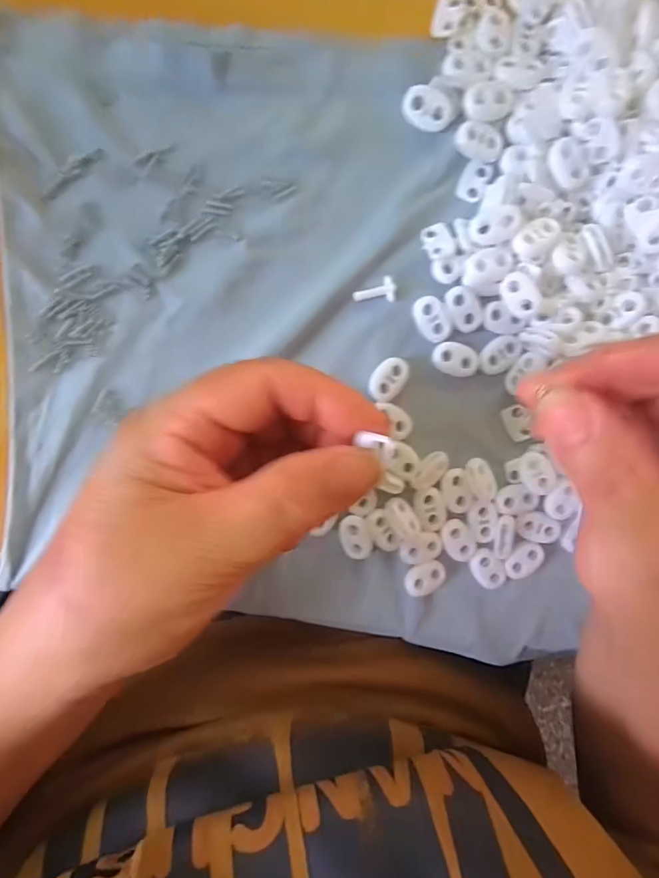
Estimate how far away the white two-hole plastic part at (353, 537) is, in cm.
22.2
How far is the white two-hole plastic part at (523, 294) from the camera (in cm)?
21.0
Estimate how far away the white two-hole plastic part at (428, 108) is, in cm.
20.7
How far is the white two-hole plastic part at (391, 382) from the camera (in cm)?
21.8
